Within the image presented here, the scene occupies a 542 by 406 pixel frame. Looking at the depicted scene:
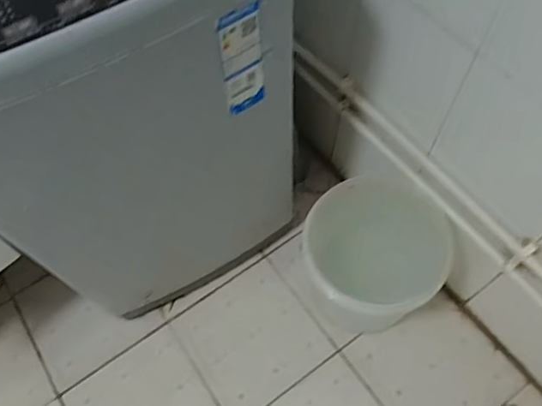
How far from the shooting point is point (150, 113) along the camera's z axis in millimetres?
1025

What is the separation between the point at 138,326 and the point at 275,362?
0.35 metres

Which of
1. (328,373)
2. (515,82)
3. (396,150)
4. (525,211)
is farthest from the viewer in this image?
(328,373)

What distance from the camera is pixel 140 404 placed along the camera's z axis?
1108 millimetres

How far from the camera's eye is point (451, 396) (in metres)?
1.08

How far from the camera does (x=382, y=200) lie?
3.519ft

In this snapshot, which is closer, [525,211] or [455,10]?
[455,10]

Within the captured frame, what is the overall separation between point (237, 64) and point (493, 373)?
883 mm

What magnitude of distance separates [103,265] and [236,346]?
369 millimetres

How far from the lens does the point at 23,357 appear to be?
1163 mm

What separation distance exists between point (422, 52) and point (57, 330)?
3.351 feet

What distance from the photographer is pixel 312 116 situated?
134.0cm

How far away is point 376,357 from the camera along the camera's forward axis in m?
1.14

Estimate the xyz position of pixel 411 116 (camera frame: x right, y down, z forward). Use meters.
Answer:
(0.274, -0.169, 0.972)

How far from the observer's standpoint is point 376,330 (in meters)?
1.16

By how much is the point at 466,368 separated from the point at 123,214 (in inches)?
33.31

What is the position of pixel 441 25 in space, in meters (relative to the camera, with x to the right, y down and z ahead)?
(0.270, -0.283, 0.792)

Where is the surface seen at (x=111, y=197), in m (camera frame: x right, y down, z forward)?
(-0.360, -0.013, 1.099)

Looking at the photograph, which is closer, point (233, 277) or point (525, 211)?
point (525, 211)

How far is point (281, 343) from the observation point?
1156mm

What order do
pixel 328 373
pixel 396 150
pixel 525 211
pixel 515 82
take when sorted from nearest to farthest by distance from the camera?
1. pixel 515 82
2. pixel 525 211
3. pixel 396 150
4. pixel 328 373

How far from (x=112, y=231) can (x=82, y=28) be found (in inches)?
27.54
